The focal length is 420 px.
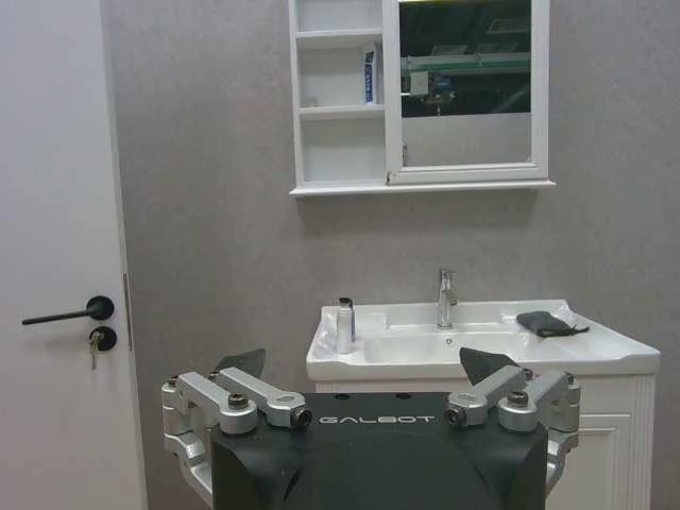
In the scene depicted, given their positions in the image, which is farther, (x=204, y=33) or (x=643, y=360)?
(x=204, y=33)

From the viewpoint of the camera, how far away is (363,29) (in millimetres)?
1204

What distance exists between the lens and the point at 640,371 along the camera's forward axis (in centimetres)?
90.3

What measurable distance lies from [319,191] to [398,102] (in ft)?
1.129

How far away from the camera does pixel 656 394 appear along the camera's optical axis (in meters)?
1.355

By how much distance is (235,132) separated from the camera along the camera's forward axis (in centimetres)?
132.3

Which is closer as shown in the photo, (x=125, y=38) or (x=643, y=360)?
(x=643, y=360)

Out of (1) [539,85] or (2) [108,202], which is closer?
(2) [108,202]

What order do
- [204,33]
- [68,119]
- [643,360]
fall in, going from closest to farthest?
[68,119] → [643,360] → [204,33]

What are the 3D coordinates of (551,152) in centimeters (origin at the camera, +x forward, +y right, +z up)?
(129.0, 65.1, 33.5)

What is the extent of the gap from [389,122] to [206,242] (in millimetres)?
690

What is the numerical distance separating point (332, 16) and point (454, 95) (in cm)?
44.4

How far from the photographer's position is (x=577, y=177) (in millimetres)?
1295

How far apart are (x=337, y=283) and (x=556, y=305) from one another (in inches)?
27.53

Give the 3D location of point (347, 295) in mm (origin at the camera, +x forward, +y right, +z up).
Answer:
(1368, 20, -115)

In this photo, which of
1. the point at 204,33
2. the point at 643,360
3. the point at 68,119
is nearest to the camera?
the point at 68,119

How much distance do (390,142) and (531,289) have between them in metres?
0.653

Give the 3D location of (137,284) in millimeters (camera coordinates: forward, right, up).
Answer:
(1359, -665, -77)

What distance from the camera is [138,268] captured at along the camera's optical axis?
138.4 centimetres

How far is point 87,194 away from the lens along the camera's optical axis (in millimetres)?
818

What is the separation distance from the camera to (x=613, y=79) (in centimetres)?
125.4

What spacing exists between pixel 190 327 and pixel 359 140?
827 mm

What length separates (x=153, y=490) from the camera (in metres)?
1.407
